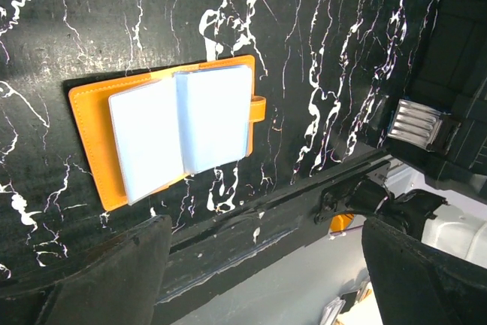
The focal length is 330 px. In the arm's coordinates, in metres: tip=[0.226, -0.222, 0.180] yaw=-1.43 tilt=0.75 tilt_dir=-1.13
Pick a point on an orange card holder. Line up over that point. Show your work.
Orange card holder: at (89, 95)
Where the gripper would land: (135, 115)
Error right in the picture ~ -0.023 m
Error up in the picture ~ 0.017 m
Picture right, in the arm's axes = (cos(yaw), sin(yaw)) = (cos(-1.43), sin(-1.43)) = (0.140, -0.990)
Picture up, in the arm's axes = (-sin(yaw), cos(yaw)) = (0.990, 0.140)
Move = error right * picture right + error up * picture up = -0.023 * (0.140, -0.990) + 0.017 * (0.990, 0.140) = (0.014, 0.025) m
Target = tip + move = (0.226, -0.222) + (0.014, 0.025) = (0.240, -0.197) m
Distance to move = sqrt(0.014**2 + 0.025**2) = 0.029 m
Already lined up (within 0.02 m)? 0.029 >= 0.02, so no
